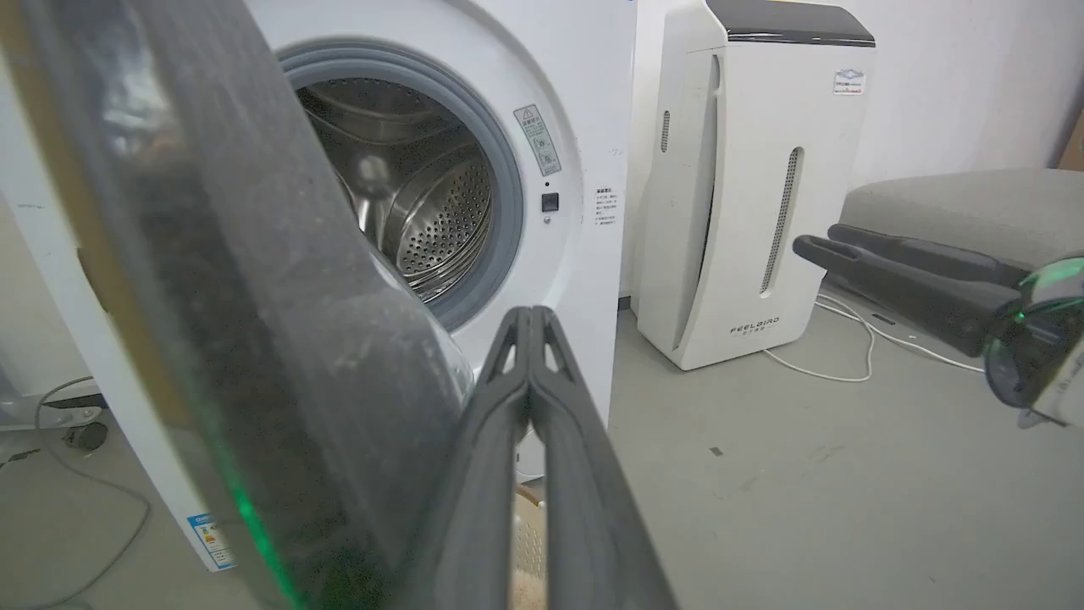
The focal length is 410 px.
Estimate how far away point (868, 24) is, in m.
1.037
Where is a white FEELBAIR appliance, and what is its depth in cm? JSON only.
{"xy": [754, 170], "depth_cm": 76.0}
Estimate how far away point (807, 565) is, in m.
0.567
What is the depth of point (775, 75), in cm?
69.1
